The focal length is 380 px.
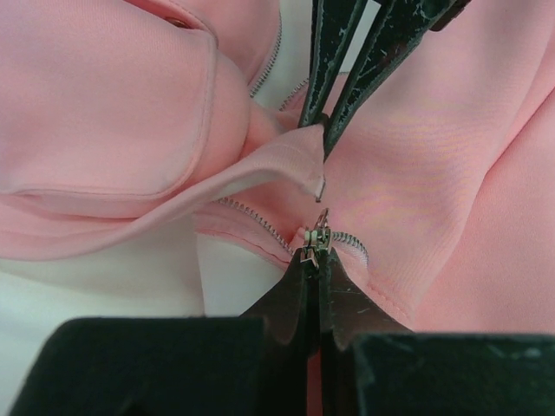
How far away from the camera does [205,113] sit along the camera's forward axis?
15.2cm

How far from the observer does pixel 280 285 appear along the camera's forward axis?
10.4cm

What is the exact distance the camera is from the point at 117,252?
0.707 ft

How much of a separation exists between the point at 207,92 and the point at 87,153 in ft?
0.200

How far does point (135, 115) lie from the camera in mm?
159

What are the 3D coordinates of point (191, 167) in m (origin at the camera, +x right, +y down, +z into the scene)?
(-0.034, -0.016, 0.154)

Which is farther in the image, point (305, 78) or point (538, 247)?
point (305, 78)

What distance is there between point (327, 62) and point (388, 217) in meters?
0.089

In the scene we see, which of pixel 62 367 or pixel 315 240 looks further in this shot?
pixel 315 240

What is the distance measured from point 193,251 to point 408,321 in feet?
0.384

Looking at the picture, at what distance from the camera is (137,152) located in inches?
6.42

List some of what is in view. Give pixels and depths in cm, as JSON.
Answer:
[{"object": "salmon-pink soft fleece jacket", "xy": [507, 217], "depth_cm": 18.8}]

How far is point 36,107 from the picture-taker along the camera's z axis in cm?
16.7

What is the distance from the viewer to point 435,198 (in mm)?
184

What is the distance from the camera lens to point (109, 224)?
19.2cm

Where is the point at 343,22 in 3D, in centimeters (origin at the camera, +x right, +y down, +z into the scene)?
(2.3, -6.3, 12.5)

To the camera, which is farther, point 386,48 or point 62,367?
point 386,48
